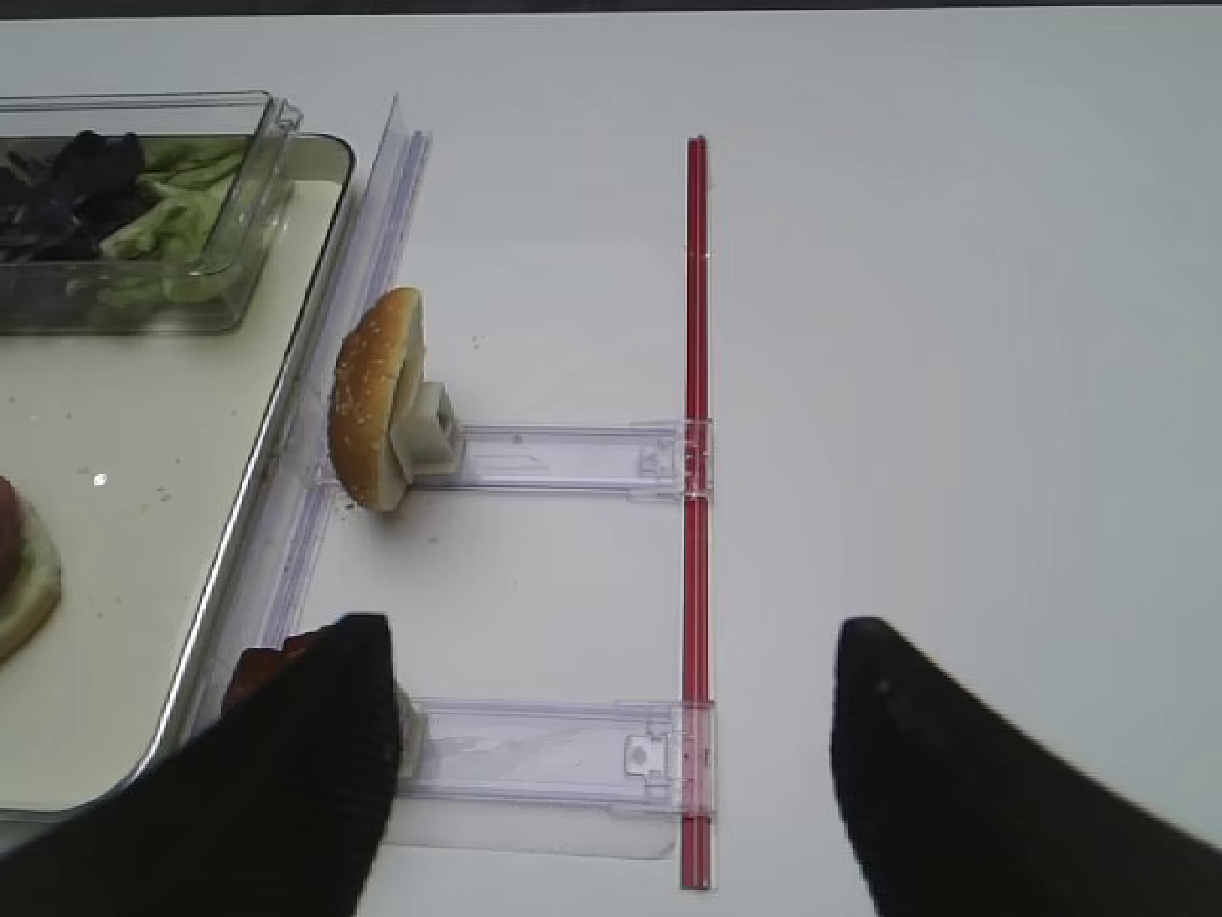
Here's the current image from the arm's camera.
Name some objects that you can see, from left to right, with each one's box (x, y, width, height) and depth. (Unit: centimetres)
clear plastic container: [0, 92, 302, 242], 47.5 cm
white tray: [0, 138, 351, 676], 42.1 cm
sesame burger bun: [0, 501, 61, 158], 37.0 cm
brown meat patty: [0, 476, 23, 118], 38.1 cm
dark purple lettuce: [0, 132, 155, 130], 48.1 cm
green lettuce: [97, 139, 147, 182], 49.3 cm
sesame burger bun: [327, 288, 95, 224], 34.6 cm
red strip: [680, 138, 32, 752], 31.3 cm

